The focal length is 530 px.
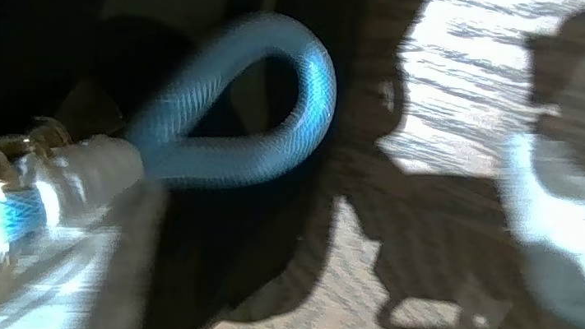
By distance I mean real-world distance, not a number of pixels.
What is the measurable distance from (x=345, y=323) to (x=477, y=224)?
0.246ft

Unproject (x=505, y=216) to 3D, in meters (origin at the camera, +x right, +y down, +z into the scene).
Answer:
(0.082, 0.020, 0.207)

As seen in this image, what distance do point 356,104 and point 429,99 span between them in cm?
2.9

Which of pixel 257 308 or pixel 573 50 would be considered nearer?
pixel 573 50

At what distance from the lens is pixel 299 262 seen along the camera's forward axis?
243mm

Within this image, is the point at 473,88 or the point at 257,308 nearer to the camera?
the point at 473,88

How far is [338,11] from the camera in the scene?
201 mm

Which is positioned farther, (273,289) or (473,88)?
(273,289)

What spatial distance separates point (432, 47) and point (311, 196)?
0.260 feet

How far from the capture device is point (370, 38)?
0.210 m

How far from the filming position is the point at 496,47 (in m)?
0.195

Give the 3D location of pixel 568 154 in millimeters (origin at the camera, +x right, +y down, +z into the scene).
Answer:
(100, -4, 194)

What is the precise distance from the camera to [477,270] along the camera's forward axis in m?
0.215

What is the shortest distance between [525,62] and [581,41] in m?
0.019

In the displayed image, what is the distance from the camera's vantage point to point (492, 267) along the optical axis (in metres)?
0.213

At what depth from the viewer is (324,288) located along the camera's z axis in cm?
24.1

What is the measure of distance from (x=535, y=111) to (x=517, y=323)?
0.086m

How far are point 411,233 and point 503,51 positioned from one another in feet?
0.260

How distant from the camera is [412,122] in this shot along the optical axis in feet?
0.695

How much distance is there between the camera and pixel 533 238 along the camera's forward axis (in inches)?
8.07

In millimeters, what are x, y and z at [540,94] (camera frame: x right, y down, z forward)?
(90, -25, 193)
